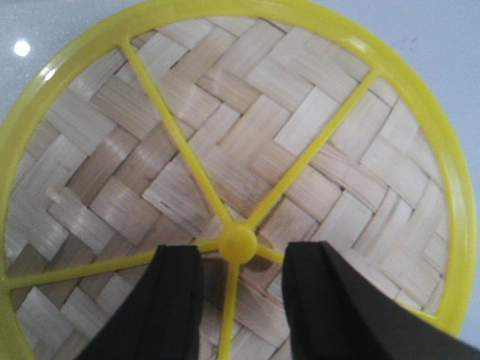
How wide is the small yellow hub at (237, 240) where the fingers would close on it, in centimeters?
1.4 cm
